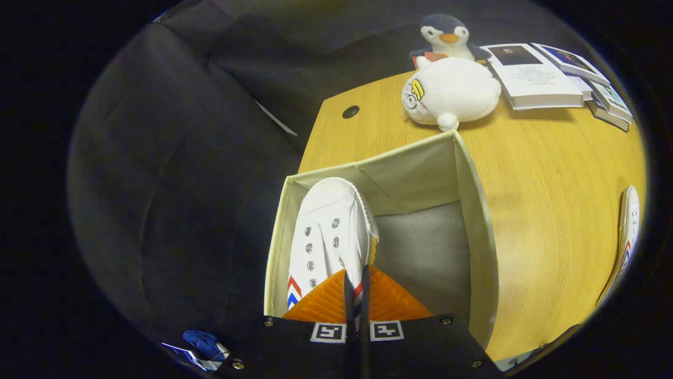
How far does the spot at pixel 454,232 lie from the point of view of this shot? -> 249 mm
Work out how far the white plush toy @ 451,92 is from the camera's viewpoint. -> 249 mm
how far is the white canvas shoe @ 327,233 from the spot at pixel 194,187 in real life -> 689 mm
Would you say the white canvas shoe @ 327,233 sits under 360 mm away from the camera? Return a boolean. -> true
Measure how far the spot at pixel 425,103 and the white plush toy @ 451,92 are from each other. -> 55 mm
